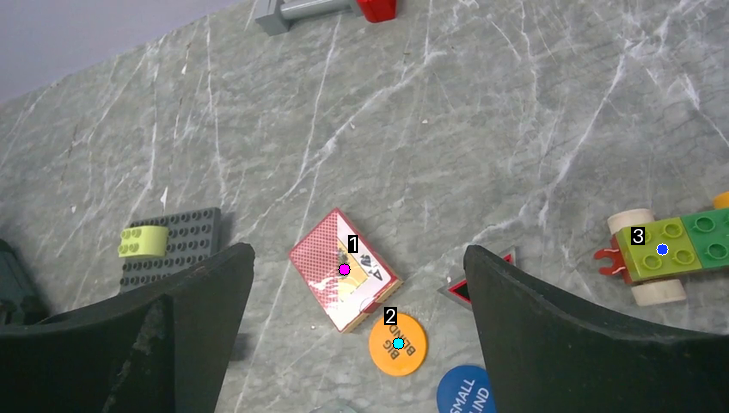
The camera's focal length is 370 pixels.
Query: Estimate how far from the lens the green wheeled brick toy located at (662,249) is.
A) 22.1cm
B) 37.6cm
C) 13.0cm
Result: A)
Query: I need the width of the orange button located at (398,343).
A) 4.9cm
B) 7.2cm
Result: A)
